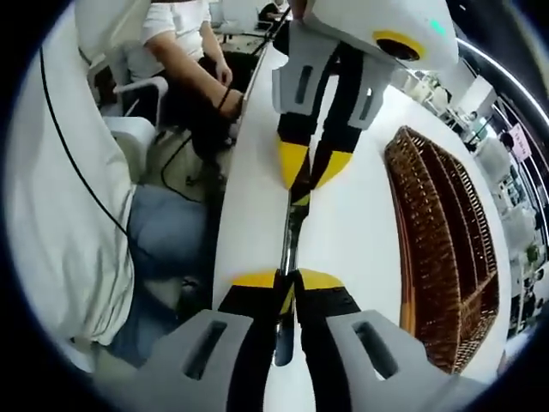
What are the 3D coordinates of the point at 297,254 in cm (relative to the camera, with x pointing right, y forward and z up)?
(1.0, 13.2, -4.8)

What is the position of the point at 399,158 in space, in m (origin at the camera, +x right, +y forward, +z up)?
(0.155, 0.207, 0.044)

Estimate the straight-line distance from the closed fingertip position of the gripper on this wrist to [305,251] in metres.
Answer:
0.01

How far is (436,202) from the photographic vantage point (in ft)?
0.46

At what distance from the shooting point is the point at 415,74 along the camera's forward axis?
2.26 m

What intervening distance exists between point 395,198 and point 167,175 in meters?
1.03

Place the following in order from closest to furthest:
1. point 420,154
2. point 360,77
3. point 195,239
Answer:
1. point 360,77
2. point 420,154
3. point 195,239

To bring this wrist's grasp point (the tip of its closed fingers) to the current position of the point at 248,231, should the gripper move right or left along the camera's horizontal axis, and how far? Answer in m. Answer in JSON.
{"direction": "left", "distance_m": 0.038}

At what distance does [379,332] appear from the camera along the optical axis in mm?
43

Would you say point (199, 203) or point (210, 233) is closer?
point (210, 233)

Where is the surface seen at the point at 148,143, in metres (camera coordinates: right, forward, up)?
(-0.307, 0.318, 0.107)

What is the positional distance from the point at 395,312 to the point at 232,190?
0.20 meters

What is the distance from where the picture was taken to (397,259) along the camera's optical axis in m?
0.15

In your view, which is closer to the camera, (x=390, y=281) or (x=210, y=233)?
(x=390, y=281)

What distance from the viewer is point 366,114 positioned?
11.7 centimetres

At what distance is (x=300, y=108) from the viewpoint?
0.11m

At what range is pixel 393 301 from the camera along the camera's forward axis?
0.422 ft

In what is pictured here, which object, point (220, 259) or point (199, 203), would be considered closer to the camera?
point (220, 259)

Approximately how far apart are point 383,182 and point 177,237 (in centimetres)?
35.4

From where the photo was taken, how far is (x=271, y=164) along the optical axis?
0.17m

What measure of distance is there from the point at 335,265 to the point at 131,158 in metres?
0.43

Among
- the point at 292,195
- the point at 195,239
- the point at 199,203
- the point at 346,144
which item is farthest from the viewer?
the point at 199,203

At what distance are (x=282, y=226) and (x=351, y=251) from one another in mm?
66

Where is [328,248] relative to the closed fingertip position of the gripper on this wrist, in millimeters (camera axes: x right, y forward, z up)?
(26, 16, 7)

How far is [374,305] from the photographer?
124 mm

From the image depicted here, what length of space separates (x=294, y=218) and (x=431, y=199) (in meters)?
0.15

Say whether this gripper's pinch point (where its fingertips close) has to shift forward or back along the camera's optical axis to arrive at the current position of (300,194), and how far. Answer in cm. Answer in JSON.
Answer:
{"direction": "forward", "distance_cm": 3.2}
